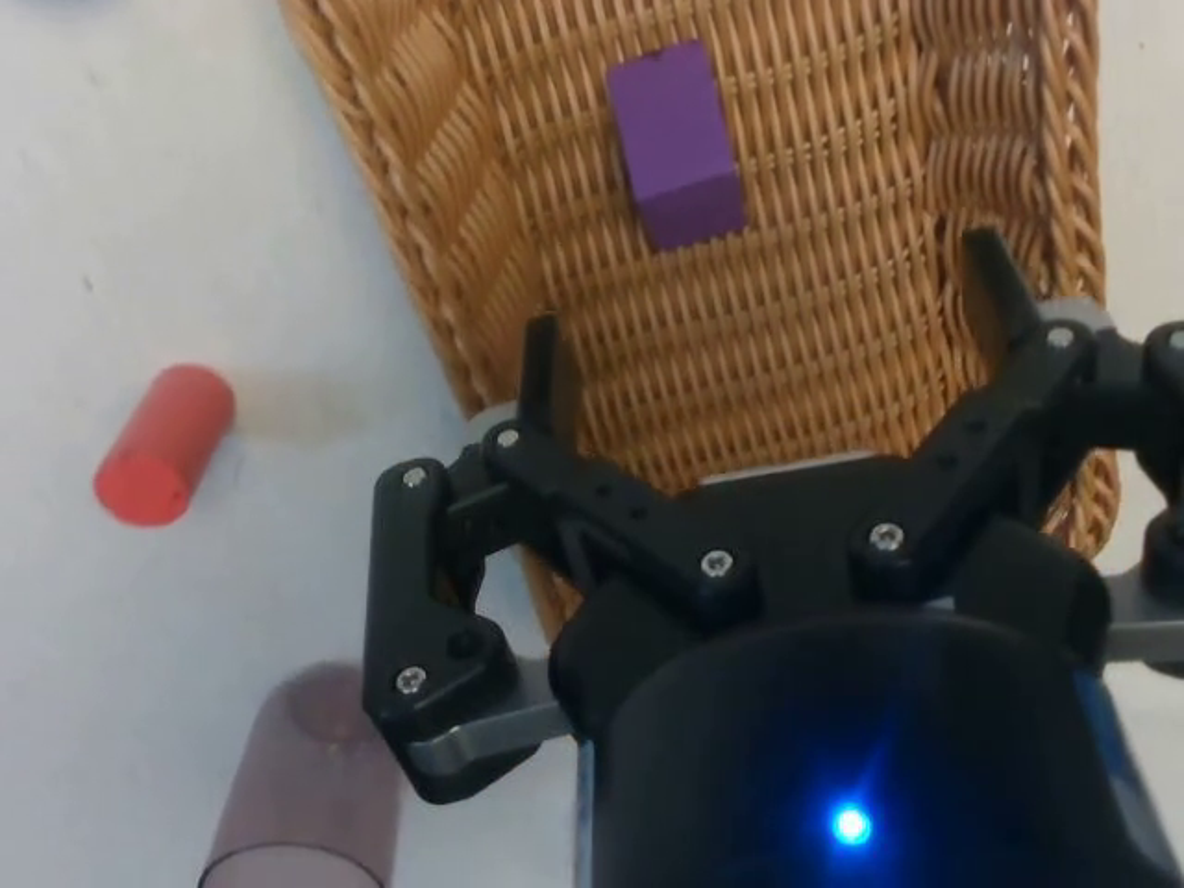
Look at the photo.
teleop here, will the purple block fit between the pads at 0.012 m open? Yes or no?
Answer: no
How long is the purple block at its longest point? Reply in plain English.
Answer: It's about 0.06 m long.
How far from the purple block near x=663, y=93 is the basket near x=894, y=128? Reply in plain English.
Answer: They're about 0.08 m apart.
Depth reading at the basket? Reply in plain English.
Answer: 0.35 m from the camera.
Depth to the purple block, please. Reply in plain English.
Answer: Somewhere near 0.33 m.
